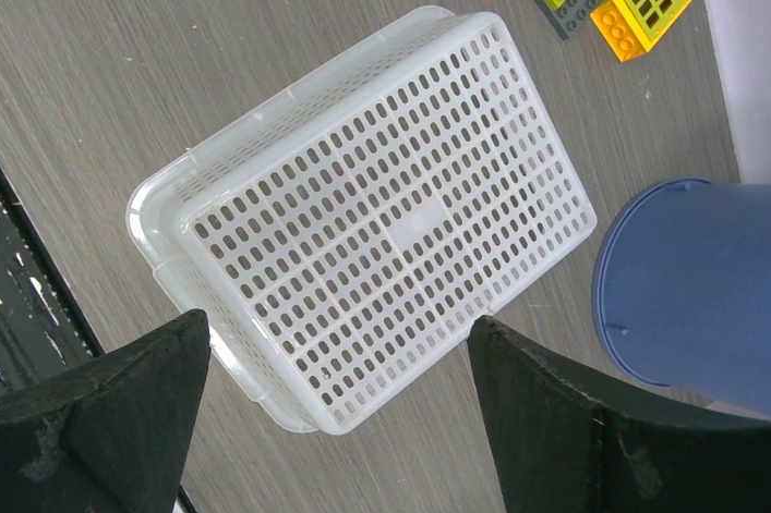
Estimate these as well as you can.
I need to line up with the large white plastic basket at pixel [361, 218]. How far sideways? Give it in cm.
That's 1.3 centimeters to the right.
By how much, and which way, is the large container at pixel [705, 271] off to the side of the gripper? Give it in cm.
32.3 centimeters to the right, roughly.
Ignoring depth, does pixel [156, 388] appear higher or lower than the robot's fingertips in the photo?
Pixel [156, 388] is lower in the photo.
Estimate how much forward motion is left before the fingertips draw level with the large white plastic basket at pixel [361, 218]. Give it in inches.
I'd say 5.8 inches.
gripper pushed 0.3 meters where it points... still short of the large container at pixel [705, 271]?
nope
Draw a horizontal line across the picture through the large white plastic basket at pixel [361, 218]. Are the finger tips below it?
Yep.
